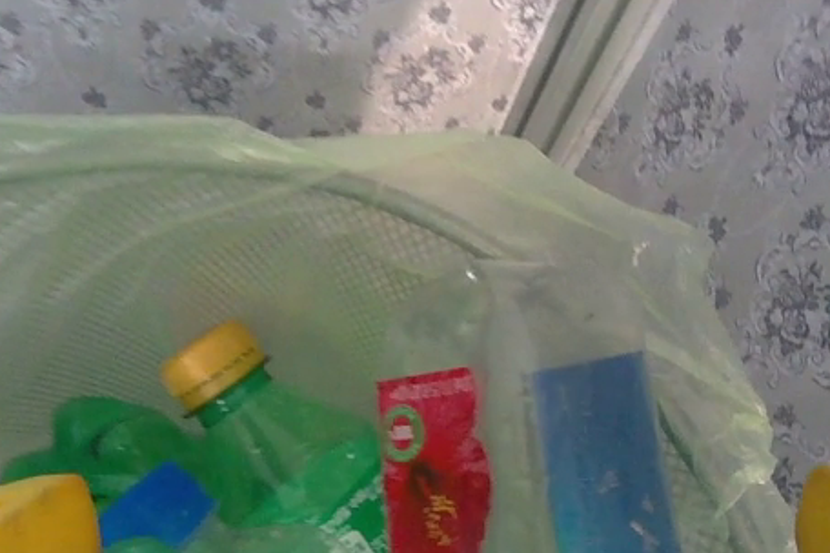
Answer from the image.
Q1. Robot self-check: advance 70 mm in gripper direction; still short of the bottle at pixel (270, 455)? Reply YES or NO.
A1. YES

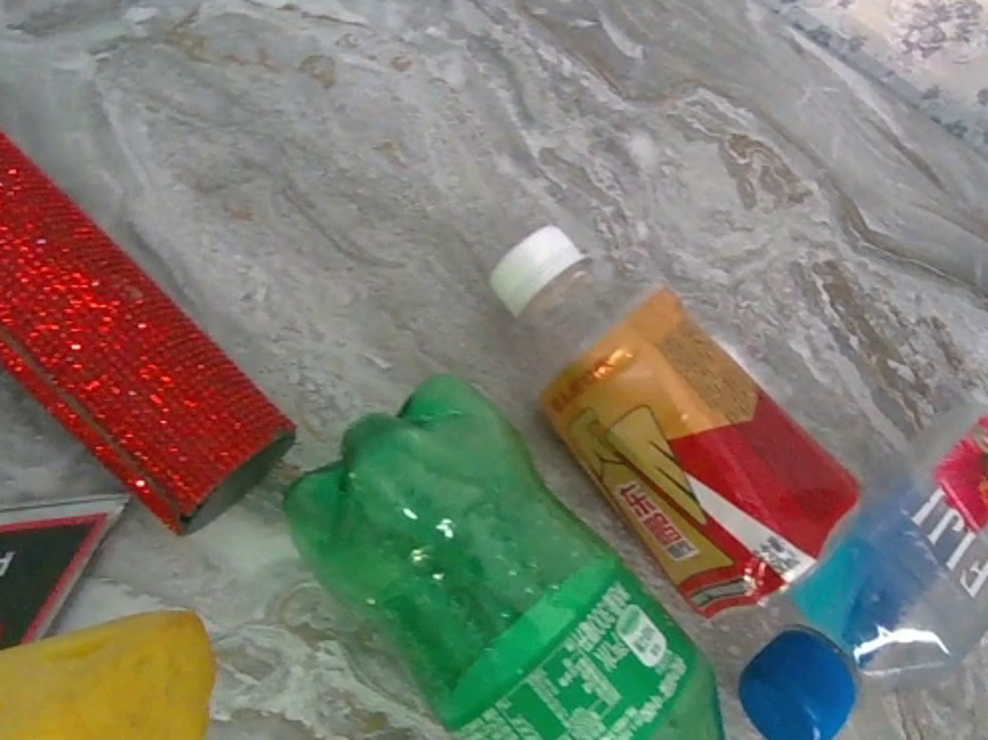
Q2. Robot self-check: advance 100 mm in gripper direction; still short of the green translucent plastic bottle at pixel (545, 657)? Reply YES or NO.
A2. NO

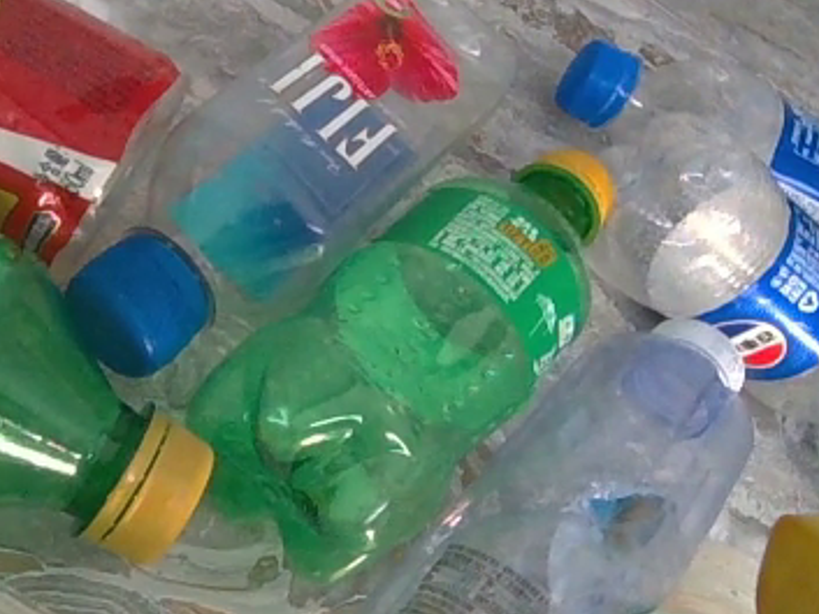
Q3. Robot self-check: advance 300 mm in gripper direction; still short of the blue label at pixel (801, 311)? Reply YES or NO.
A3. NO

